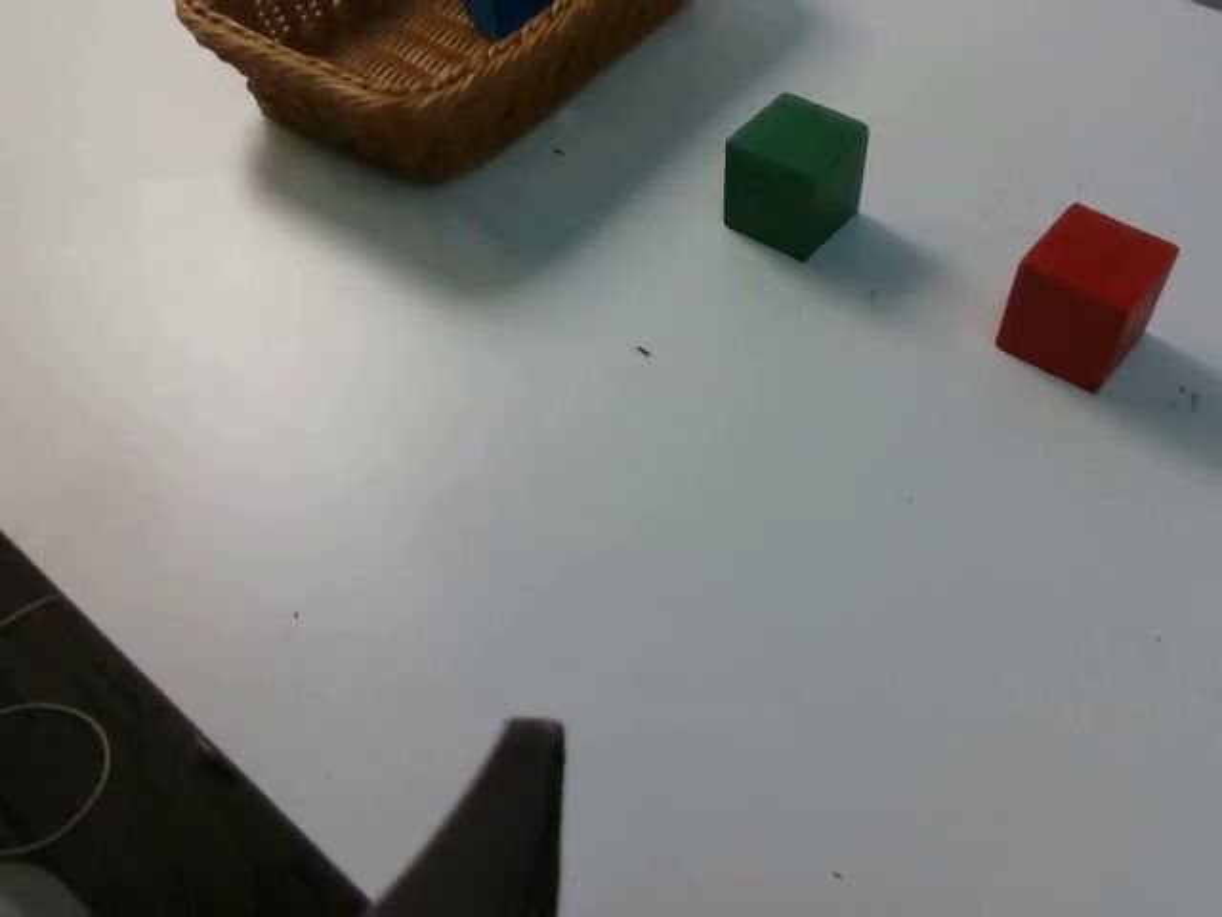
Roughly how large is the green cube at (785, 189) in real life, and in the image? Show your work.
True span ≈ 7.0 cm
Edges: (763, 244), (822, 105)
Span in the image = √((822 − 763)² + (244 − 105)²) = 151 px
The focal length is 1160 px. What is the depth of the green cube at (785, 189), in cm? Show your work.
Distance = focal length × true span / span in the image = 1160 × 7.0 / 151 = 53.8 cm
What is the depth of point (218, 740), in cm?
42.8
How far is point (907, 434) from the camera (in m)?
0.503
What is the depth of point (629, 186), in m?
0.616
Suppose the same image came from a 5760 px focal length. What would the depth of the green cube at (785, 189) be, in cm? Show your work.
Distance = focal length × true span / span in the image = 5760 × 7.0 / 151 = 267.0 cm
